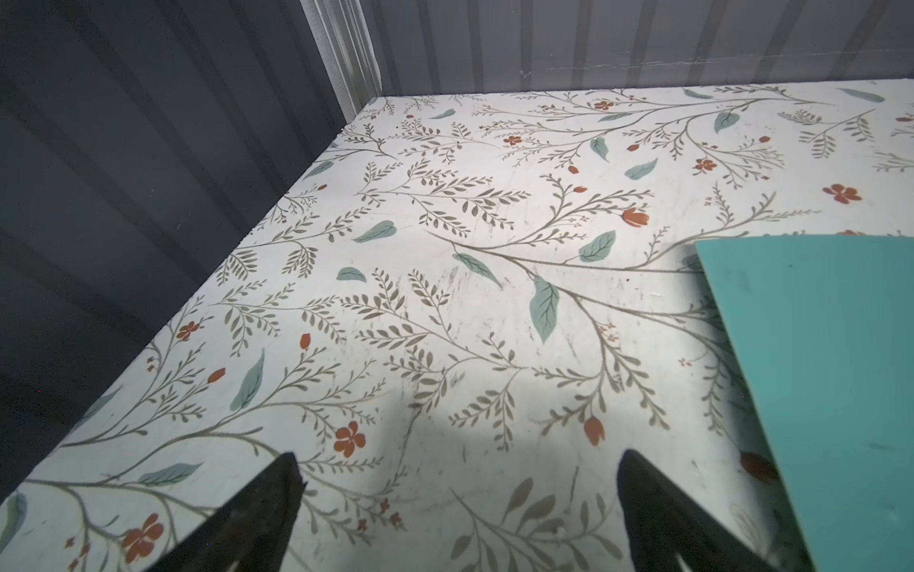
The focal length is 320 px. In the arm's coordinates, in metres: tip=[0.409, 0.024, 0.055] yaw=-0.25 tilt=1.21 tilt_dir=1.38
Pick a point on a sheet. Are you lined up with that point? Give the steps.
Sheet: at (455, 326)
Where the gripper would land if lowered straight down: (471, 503)
Gap right in the picture ≈ -0.006 m
Gap up in the picture ≈ 0.077 m
Picture right, in the arm's axes = (cos(yaw), sin(yaw)) = (cos(-0.25), sin(-0.25)) = (0.969, -0.247)
Picture up, in the arm's axes = (-sin(yaw), cos(yaw)) = (0.247, 0.969)
Move = gap right × picture right + gap up × picture up = -0.006 × (0.969, -0.247) + 0.077 × (0.247, 0.969) = (0.013, 0.076) m
New position = tip + move = (0.409, 0.024) + (0.013, 0.076) = (0.422, 0.100) m
Distance to move = √(0.013² + 0.076²) = 0.077 m
Lined up (within 0.02 m)? 0.077 ≥ 0.02, so no
